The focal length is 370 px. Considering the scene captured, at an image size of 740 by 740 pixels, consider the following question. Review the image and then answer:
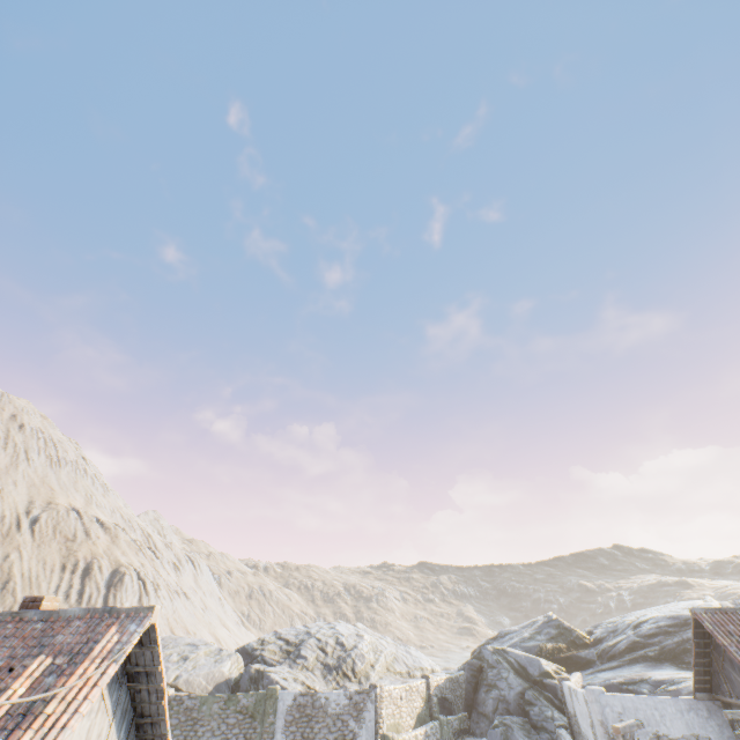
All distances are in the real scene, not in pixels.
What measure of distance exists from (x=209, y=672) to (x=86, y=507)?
56.0 m

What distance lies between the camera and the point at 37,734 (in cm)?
560

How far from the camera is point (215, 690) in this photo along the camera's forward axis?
78.2 feet

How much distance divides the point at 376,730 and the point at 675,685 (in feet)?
54.4

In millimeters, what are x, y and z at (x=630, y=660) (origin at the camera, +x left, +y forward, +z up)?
(-18784, 26656, -20950)

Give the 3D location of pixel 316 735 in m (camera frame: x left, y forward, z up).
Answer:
(2.94, 20.27, -20.04)

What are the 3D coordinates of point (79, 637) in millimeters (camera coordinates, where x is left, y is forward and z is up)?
(5759, 7328, -5301)

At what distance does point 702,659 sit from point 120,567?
6036 centimetres

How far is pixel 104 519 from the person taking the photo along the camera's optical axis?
61.1m

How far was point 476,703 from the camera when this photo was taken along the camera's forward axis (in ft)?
85.4

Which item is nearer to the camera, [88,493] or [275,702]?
[275,702]

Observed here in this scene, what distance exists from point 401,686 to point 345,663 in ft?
22.7

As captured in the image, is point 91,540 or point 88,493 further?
point 88,493

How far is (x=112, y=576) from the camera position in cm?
4784

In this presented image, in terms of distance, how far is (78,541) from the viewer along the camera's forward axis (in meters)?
51.8

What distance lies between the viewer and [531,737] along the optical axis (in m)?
21.6

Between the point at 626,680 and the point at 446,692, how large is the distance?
461 inches

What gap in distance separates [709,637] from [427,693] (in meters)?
17.6

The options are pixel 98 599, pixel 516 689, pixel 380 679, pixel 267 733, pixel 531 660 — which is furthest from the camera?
pixel 98 599

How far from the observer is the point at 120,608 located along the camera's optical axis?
7.95m

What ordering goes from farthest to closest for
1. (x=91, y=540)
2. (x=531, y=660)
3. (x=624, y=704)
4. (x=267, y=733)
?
1. (x=91, y=540)
2. (x=531, y=660)
3. (x=267, y=733)
4. (x=624, y=704)

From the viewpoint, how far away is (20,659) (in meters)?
6.90

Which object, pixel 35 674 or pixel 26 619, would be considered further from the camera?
pixel 26 619
